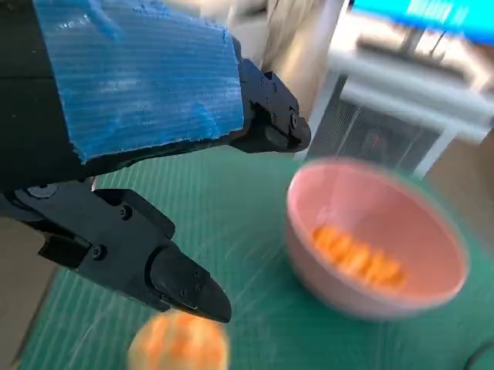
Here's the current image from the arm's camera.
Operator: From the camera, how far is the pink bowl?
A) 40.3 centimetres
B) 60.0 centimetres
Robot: A
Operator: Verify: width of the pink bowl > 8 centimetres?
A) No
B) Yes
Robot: B
